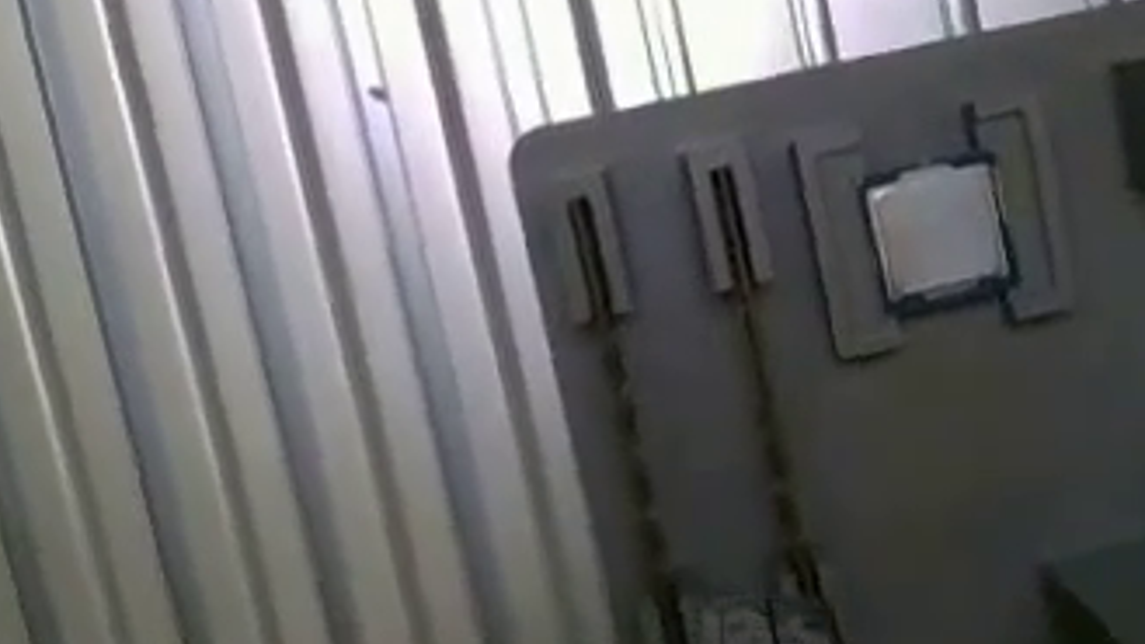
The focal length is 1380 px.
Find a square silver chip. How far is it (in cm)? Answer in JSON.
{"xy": [941, 238], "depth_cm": 35.3}
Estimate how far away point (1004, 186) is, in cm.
35.5
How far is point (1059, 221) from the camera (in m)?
0.356
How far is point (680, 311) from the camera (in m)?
0.360
